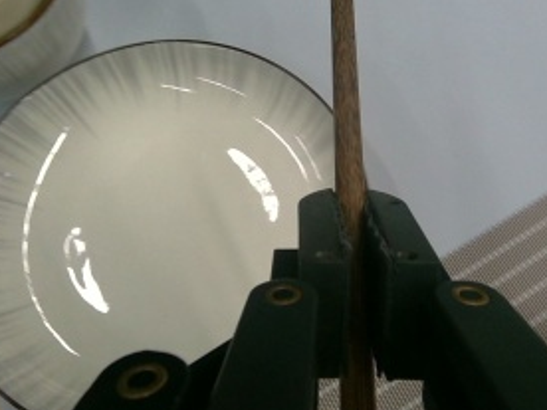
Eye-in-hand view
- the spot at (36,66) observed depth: 0.217 metres
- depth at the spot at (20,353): 0.184 metres
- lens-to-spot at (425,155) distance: 0.240 metres
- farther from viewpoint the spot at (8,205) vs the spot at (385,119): The spot at (385,119)
